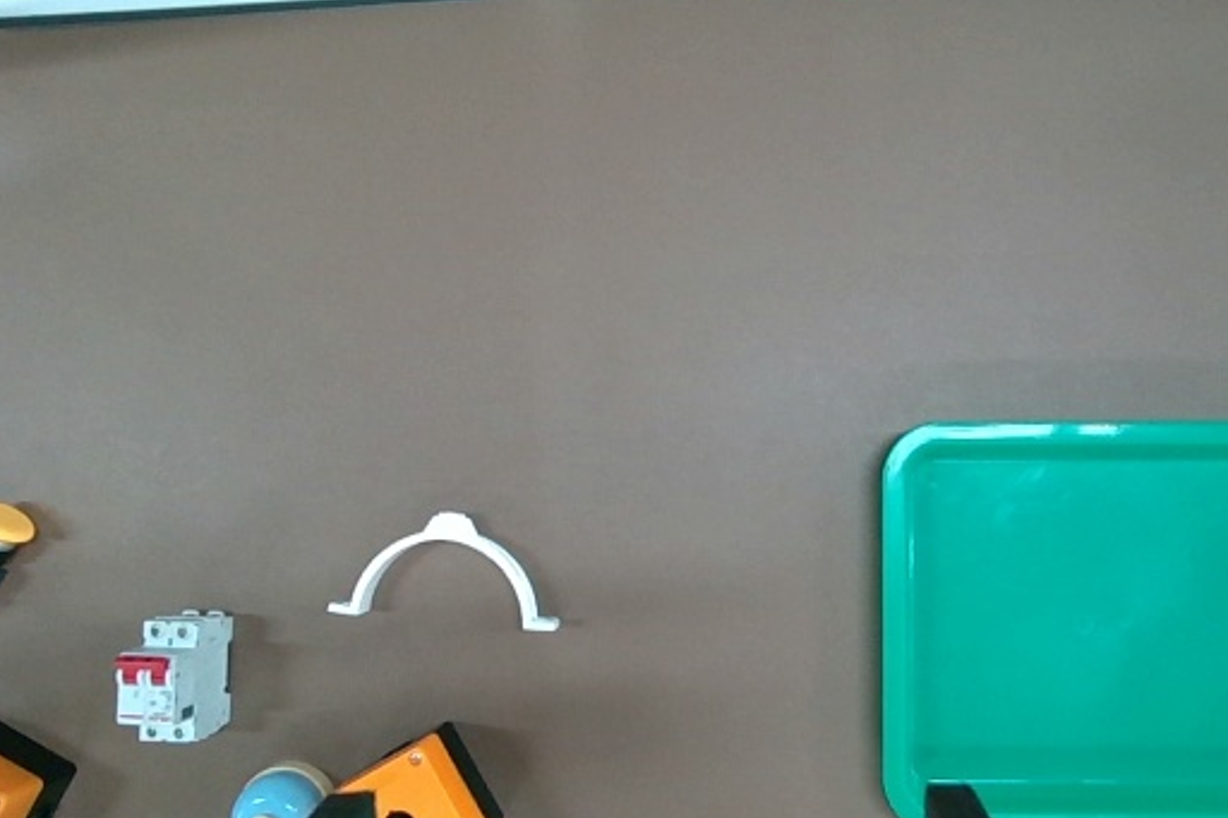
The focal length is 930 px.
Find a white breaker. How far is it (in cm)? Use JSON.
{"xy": [171, 684], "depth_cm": 56.5}
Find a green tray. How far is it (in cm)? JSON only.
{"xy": [1147, 617], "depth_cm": 61.6}
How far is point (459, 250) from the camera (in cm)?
62.9
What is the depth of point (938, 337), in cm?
62.1
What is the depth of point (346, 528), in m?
0.630
